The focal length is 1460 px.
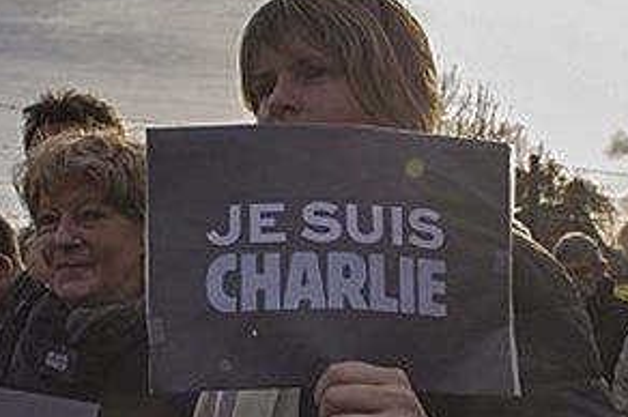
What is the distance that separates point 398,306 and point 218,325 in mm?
208

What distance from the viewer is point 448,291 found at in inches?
66.4

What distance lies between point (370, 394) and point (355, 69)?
573 mm

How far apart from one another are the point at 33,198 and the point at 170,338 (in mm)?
1591

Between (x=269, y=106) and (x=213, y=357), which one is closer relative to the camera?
(x=213, y=357)

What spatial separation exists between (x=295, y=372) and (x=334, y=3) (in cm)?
59

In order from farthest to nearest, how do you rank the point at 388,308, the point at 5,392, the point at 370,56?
the point at 5,392 > the point at 370,56 > the point at 388,308

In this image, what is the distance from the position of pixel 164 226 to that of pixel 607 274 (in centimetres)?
765

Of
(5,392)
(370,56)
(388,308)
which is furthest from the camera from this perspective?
(5,392)

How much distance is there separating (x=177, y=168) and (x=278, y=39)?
34cm

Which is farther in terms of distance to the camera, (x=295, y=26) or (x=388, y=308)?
(x=295, y=26)

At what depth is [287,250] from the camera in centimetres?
168

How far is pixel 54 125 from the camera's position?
14.9 feet

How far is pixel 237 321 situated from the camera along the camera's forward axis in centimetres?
167

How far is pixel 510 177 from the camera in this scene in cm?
170

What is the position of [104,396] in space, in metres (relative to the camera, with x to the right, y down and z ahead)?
(-0.43, 0.39, 3.02)

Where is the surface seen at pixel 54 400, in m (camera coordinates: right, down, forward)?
(-0.55, 0.41, 3.06)

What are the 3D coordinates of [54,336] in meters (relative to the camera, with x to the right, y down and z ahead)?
(-0.56, 0.28, 3.14)

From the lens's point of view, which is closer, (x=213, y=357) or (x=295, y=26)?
(x=213, y=357)

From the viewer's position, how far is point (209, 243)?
5.58 feet

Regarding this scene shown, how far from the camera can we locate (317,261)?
1673 millimetres

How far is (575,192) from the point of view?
19875 mm

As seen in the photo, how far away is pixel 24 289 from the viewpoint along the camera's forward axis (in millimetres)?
3563
